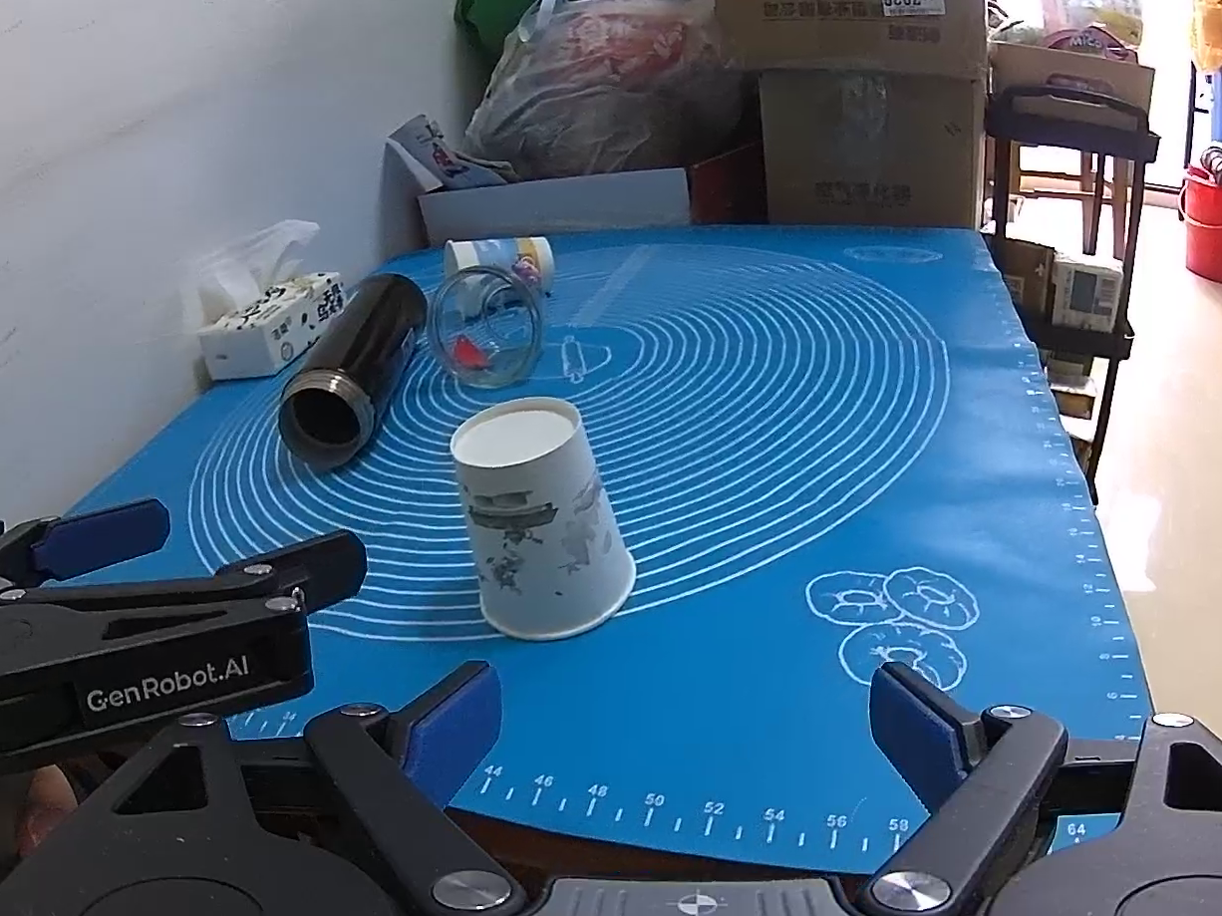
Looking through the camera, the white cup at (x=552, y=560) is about 275 mm away.
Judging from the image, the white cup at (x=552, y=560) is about 96 mm long.
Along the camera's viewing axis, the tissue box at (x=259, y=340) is 546 mm out.
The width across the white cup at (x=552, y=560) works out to 55 mm.
